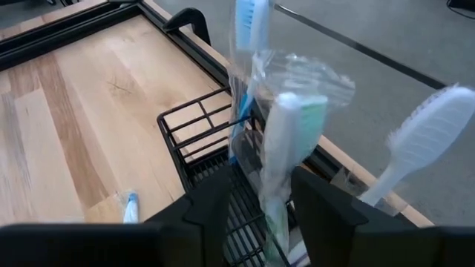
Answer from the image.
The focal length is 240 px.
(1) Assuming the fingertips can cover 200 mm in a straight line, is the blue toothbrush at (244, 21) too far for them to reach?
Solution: No.
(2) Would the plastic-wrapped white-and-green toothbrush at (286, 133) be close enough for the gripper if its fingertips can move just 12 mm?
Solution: No.
